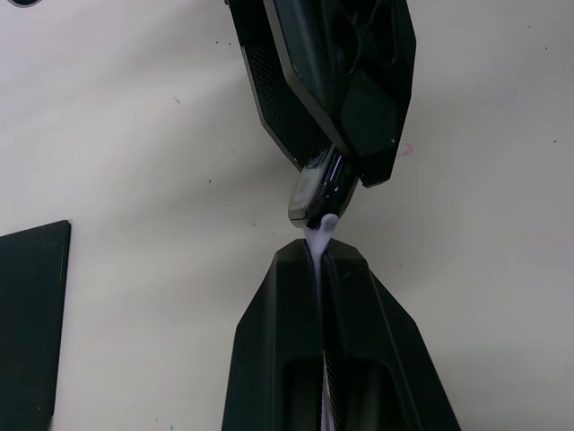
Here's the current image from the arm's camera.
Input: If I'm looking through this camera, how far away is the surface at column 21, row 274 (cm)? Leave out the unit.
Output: 21
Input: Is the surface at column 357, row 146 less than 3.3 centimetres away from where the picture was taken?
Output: Nope.
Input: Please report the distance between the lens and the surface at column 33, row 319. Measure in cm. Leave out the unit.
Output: 19
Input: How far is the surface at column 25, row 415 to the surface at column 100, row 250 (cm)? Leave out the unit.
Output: 9
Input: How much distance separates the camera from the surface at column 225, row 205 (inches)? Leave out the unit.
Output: 7
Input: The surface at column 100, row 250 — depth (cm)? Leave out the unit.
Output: 20
